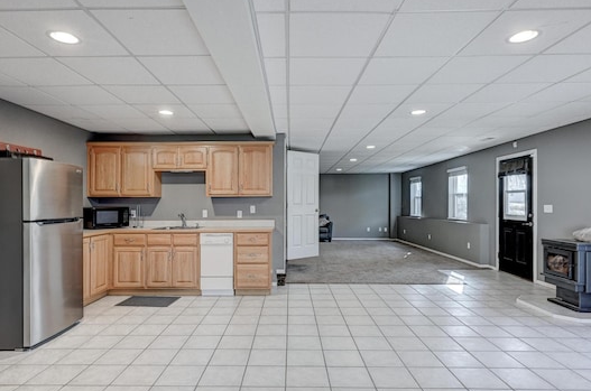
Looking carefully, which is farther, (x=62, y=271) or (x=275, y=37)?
(x=62, y=271)

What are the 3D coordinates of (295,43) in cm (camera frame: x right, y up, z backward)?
(0, 109, -249)

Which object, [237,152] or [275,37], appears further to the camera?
[237,152]

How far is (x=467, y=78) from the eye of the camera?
3223 mm

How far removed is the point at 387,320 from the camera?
151 inches

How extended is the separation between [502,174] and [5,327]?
774 centimetres

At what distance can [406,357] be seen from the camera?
2.92 metres

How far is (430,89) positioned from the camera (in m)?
3.49

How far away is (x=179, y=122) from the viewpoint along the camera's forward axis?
15.4ft

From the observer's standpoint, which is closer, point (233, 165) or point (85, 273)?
point (85, 273)

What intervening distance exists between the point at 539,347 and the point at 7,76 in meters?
5.38

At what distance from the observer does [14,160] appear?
3.01 meters

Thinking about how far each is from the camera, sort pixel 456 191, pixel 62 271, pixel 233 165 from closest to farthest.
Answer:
1. pixel 62 271
2. pixel 233 165
3. pixel 456 191

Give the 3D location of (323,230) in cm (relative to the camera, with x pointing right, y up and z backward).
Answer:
(94, -118, -1160)

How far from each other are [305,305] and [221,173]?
2.32 meters

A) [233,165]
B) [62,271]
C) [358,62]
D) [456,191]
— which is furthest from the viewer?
[456,191]

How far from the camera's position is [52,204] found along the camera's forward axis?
325cm

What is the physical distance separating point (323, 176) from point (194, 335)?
10.0m

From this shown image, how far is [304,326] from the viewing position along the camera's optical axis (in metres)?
3.64

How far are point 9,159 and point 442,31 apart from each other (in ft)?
12.0

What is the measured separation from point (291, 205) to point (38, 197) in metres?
4.37

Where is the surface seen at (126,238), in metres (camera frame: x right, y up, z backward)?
(-2.40, -0.61, -4.79)

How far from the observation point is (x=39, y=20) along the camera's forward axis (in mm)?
2123
